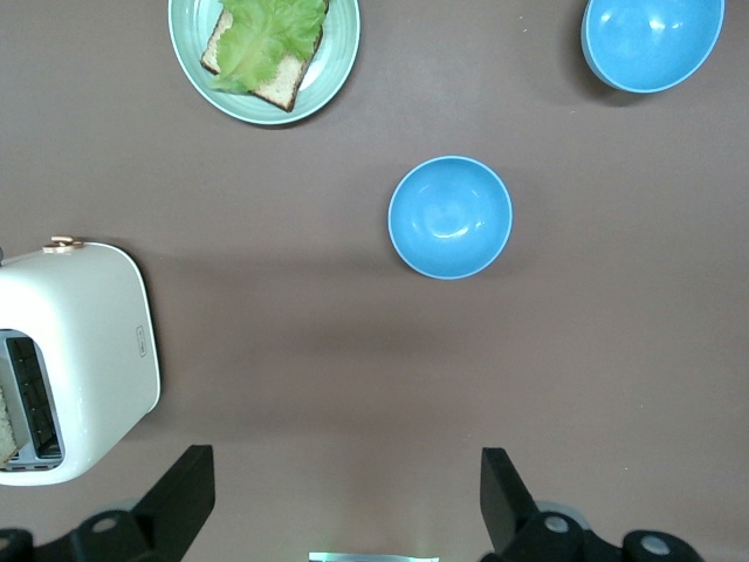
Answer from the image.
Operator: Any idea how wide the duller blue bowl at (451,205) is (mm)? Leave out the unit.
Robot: 133
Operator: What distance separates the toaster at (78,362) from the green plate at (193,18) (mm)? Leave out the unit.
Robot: 372
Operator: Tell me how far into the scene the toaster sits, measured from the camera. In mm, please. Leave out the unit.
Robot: 428
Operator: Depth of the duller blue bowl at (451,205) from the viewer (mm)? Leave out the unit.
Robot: 525
